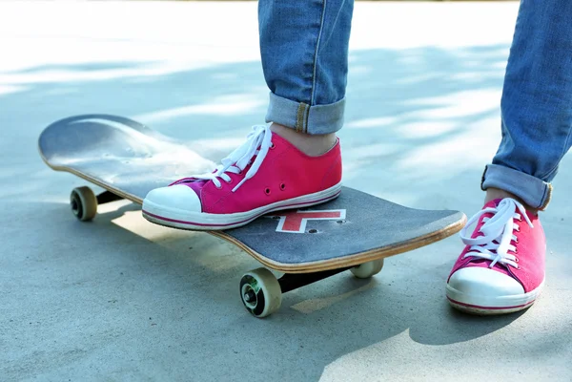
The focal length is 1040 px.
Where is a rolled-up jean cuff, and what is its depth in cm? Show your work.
Pixel: (306, 116)
Edges: (268, 110), (342, 120)
Size in pixels = sqrt((342 - 268)^2 + (120 - 110)^2) = 75 px
True size ≈ 10.0 cm
Distance from the camera = focal length * true size / size in pixels = 1040 * 10.0 / 75 = 138.7 cm
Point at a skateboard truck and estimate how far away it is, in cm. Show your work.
Pixel: (273, 287)
Edges: (240, 295), (381, 263)
Size in pixels = sqrt((381 - 240)^2 + (295 - 263)^2) = 145 px
True size ≈ 17.9 cm
Distance from the camera = focal length * true size / size in pixels = 1040 * 17.9 / 145 = 128.4 cm
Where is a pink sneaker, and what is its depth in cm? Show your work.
Pixel: (248, 185)
Edges: (143, 214), (339, 160)
Size in pixels = sqrt((339 - 143)^2 + (214 - 160)^2) = 203 px
True size ≈ 26.7 cm
Distance from the camera = focal length * true size / size in pixels = 1040 * 26.7 / 203 = 136.8 cm
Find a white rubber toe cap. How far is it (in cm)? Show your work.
Pixel: (484, 283)
Edges: (450, 279), (523, 288)
Size in pixels = sqrt((523 - 450)^2 + (288 - 279)^2) = 74 px
True size ≈ 9.1 cm
Distance from the camera = focal length * true size / size in pixels = 1040 * 9.1 / 74 = 127.9 cm
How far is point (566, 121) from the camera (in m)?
1.358
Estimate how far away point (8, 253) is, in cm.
147.9
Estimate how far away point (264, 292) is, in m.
1.269
